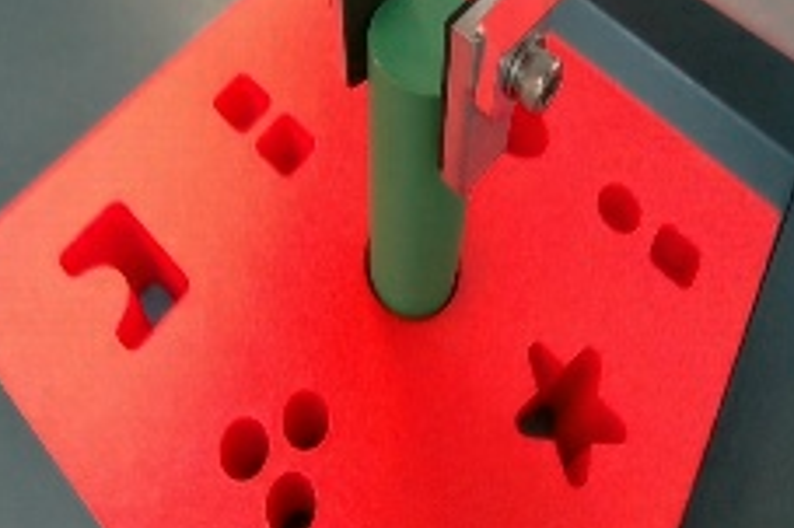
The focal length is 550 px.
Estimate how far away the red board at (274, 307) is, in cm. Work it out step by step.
Real size ≈ 24.7 cm
Edge pixels: (14, 204), (693, 474)
Size in pixels = √((693 − 14)² + (474 − 204)²) = 731 px
Distance = focal length × real size ÷ size in pixels = 550 × 24.7 ÷ 731 = 18.6 cm
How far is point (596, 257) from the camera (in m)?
0.211
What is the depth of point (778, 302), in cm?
26.2
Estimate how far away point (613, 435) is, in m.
0.190
